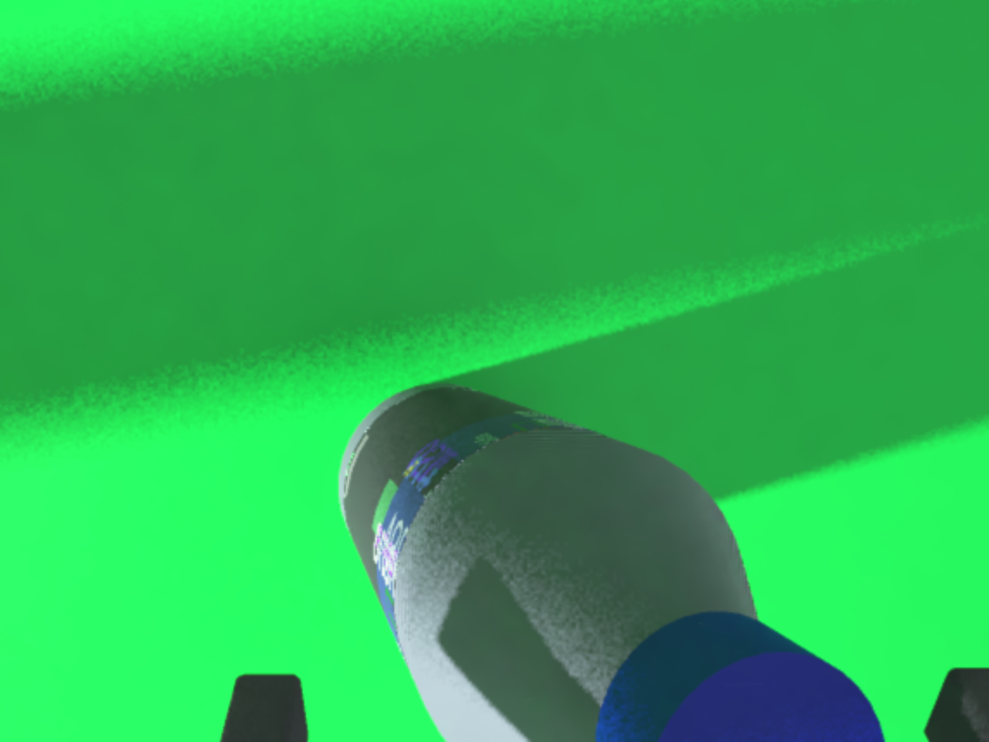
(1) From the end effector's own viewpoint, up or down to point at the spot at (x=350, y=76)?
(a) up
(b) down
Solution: a
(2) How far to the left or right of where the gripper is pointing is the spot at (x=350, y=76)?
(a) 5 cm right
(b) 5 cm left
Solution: b
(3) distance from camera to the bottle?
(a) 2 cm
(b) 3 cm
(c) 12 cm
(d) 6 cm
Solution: c
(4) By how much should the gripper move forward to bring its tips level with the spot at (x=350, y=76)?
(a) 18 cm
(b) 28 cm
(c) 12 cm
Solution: a
